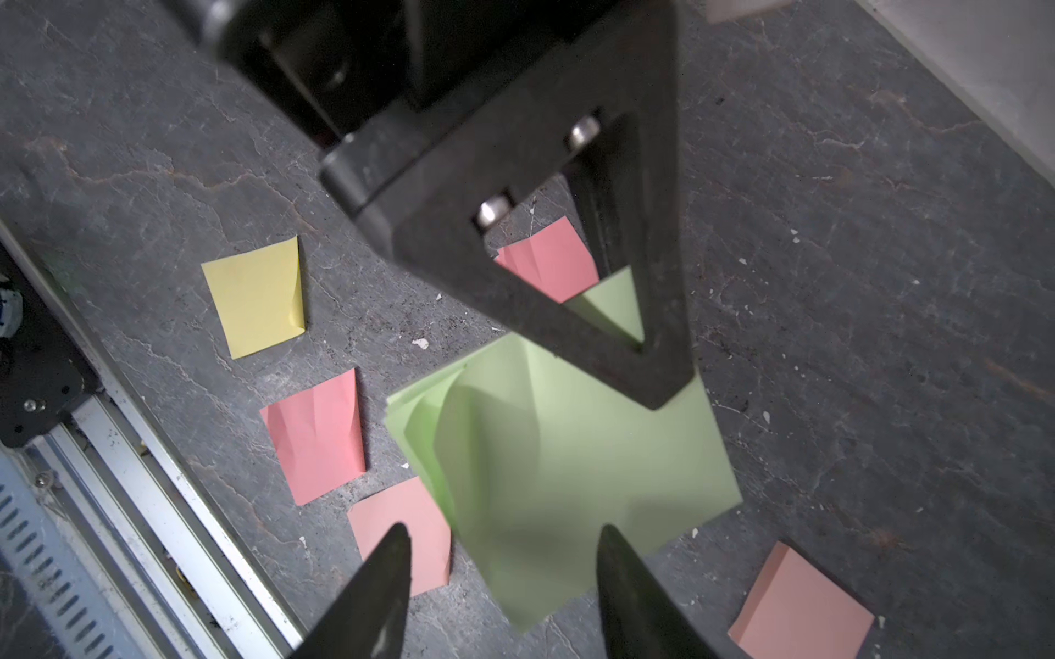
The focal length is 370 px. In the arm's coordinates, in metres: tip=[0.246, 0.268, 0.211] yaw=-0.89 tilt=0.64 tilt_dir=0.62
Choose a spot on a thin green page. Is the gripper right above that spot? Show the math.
Thin green page: at (540, 458)
Spot straight below the gripper: (509, 536)
Error right in the image ~ 0.008 m
Error up in the image ~ 0.019 m
Image right, in the arm's axes = (cos(yaw), sin(yaw)) = (cos(-0.89), sin(-0.89)) = (0.629, -0.777)
Image up, in the arm's axes = (-sin(yaw), cos(yaw)) = (0.777, 0.629)
Move = error right * image right + error up * image up = 0.008 * (0.629, -0.777) + 0.019 * (0.777, 0.629) = (0.020, 0.006) m
Target = tip + move = (0.246, 0.268) + (0.020, 0.006) = (0.266, 0.274) m
Length of the move = sqrt(0.020**2 + 0.006**2) = 0.021 m
Lined up (within 0.02 m)? 0.021 >= 0.02, so no
